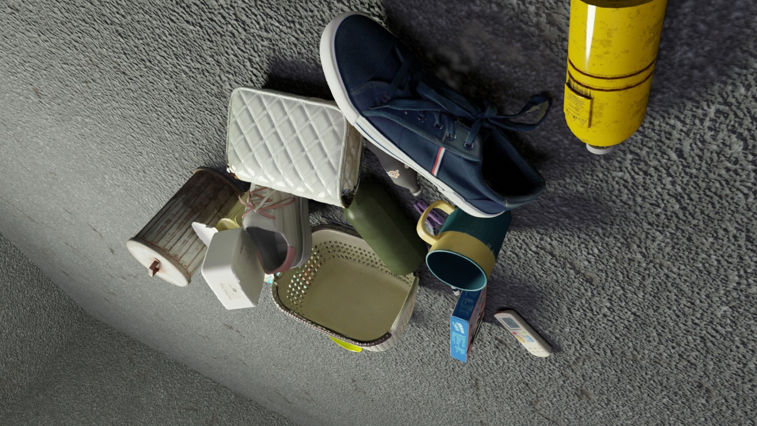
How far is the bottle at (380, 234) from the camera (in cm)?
81.5
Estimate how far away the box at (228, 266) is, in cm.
89.7
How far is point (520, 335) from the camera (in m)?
0.921
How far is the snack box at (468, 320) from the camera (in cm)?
90.9
